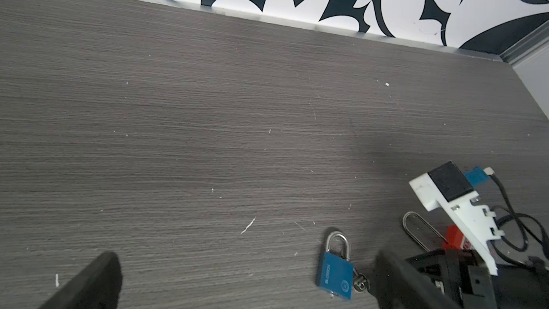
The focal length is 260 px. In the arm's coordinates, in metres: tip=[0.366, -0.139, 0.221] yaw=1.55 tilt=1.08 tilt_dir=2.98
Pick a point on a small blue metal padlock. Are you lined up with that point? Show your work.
Small blue metal padlock: pixel (336, 270)
Going straight down, the gripper lands at: (190, 297)
Gap right in the image ~ 0.156 m
Gap up in the image ~ 0.022 m
Image right, in the arm's axes = (cos(yaw), sin(yaw)) = (cos(1.55), sin(1.55)) = (0.021, 1.000)
Image up, in the arm's axes = (-sin(yaw), cos(yaw)) = (-1.000, 0.021)
Move = gap right * image right + gap up * image up = 0.156 * (0.021, 1.000) + 0.022 * (-1.000, 0.021) = (-0.019, 0.156) m
Goal = tip + move = (0.366, -0.139) + (-0.019, 0.156) = (0.347, 0.017) m
Length of the move = sqrt((-0.019)**2 + 0.156**2) = 0.157 m
Lined up (within 0.02 m)? 0.157 >= 0.02, so no
